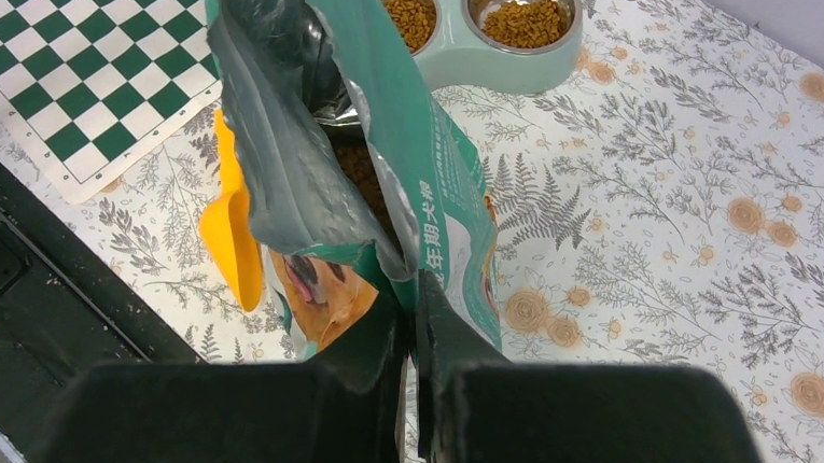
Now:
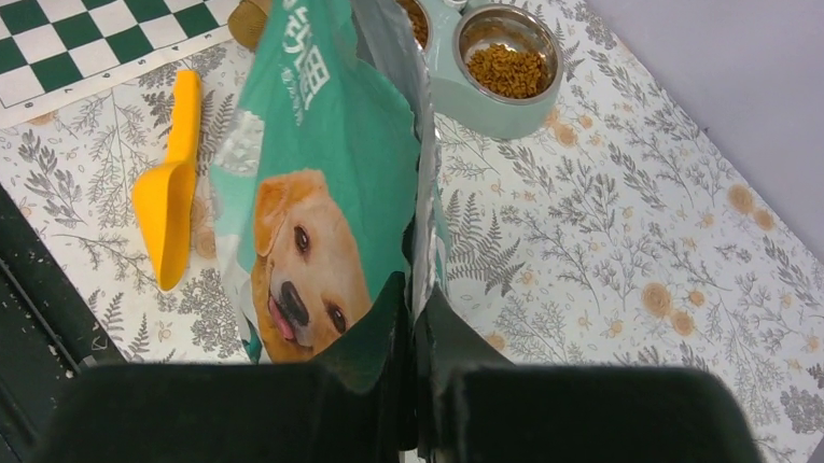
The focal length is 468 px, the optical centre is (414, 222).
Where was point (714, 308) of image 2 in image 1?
[816, 210]
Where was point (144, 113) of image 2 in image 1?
[195, 157]
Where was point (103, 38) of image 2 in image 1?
[146, 100]
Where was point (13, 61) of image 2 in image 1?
[78, 142]
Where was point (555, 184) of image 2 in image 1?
[602, 124]
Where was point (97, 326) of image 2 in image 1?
[198, 359]
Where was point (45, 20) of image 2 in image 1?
[96, 100]
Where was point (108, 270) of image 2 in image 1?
[195, 306]
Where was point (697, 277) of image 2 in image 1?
[786, 181]
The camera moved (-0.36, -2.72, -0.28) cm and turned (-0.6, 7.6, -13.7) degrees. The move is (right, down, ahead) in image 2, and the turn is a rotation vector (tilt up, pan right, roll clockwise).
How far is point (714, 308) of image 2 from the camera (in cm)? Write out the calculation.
Same point in image 1: (816, 210)
Lens distortion: small
Without the rotation = (816, 210) rotated by (0.6, -7.6, 13.7) degrees = (712, 286)
Disparity in y = 286 - 308 = -22 px
Pixels from centre = 286 - 222 = 64 px
Depth = (focal length · move down - pixels from centre · move ahead) / disparity = (468 · (-2.72) - 64 · (-0.28)) / (-22) = (-1272.96 - (-17.92)) / (-22) = -1255.04 / (-22) = 57.0 cm
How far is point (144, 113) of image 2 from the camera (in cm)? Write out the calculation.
Same point in image 1: (195, 157)
Lens distortion: small
Without the rotation = (195, 157) rotated by (0.6, -7.6, 13.7) degrees = (139, 86)
Disparity in y = 86 - 113 = -27 px
Pixels from centre = 86 - 222 = -136 px
Depth = (focal length · move down - pixels from centre · move ahead) / disparity = (468 · (-2.72) - (-136) · (-0.28)) / (-27) = (-1272.96 - 38.08) / (-27) = -1311.04 / (-27) = 48.6 cm
